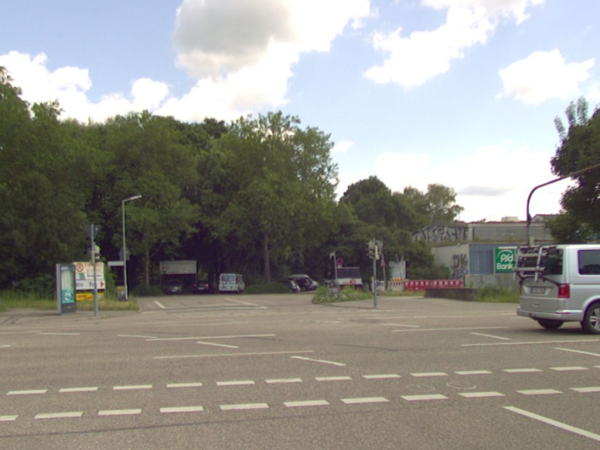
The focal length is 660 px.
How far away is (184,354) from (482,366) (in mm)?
5377

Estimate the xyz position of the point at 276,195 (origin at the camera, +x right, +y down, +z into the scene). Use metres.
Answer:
(-2.54, -2.97, 68.54)

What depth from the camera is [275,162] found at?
61525 millimetres

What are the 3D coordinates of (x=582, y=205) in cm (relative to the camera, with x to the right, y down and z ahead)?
(1512, -93, 3712)

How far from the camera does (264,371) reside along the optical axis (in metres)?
9.93

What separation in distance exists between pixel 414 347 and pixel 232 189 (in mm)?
54634

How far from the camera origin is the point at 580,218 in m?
45.1

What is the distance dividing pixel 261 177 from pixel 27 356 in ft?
186

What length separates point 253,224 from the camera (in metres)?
69.2

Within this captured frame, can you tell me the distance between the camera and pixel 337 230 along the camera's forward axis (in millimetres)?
61988

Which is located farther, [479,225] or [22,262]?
[479,225]

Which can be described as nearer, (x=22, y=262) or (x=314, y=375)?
(x=314, y=375)

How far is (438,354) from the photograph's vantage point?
11455 millimetres

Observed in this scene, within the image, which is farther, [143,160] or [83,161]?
[143,160]

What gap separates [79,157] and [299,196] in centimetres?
1976

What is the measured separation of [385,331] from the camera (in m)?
16.0

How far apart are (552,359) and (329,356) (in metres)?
3.56

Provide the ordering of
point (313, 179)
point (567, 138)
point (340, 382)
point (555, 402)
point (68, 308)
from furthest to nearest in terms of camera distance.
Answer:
point (313, 179) → point (567, 138) → point (68, 308) → point (340, 382) → point (555, 402)

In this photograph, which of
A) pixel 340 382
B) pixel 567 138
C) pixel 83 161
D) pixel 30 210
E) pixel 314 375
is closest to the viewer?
pixel 340 382

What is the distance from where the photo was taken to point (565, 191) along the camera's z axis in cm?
4592

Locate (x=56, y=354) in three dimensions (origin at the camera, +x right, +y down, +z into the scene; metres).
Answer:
(-4.75, 2.45, 12.30)

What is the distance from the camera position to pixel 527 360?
10.7 meters

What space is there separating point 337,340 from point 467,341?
2.65 m
